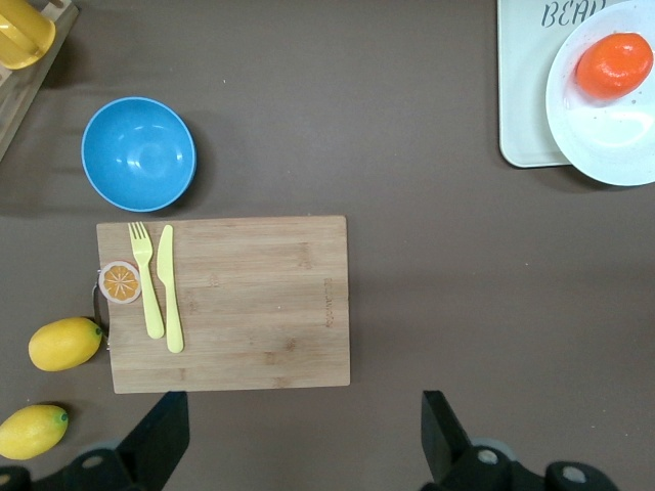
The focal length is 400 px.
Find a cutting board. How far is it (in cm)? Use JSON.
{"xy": [262, 281], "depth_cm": 53.4}
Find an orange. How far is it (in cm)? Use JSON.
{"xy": [617, 63], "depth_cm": 47.8}
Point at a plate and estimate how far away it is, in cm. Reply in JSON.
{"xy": [606, 137], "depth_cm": 53.5}
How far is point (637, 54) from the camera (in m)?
0.475
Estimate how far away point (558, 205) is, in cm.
54.6
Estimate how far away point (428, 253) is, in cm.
54.9
